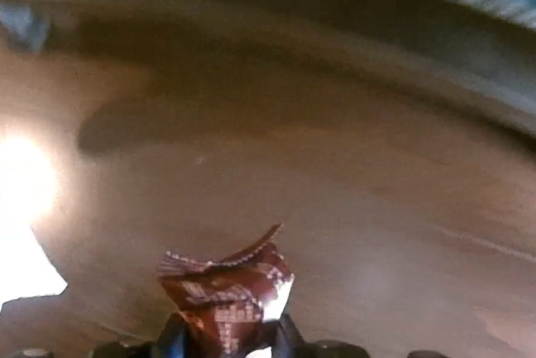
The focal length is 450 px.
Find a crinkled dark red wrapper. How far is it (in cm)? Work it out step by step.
Location: (227, 300)
Opposite edges: (185, 320), (288, 293)
Apparent size = sqrt((288 - 185)^2 + (320 - 293)^2) = 106 px
Physical size ≈ 3.1 cm
Depth = focal length * physical size / apparent size = 450 * 3.1 / 106 = 13.2 cm
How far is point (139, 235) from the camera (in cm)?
33.7
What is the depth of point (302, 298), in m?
0.32
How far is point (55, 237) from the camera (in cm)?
34.4
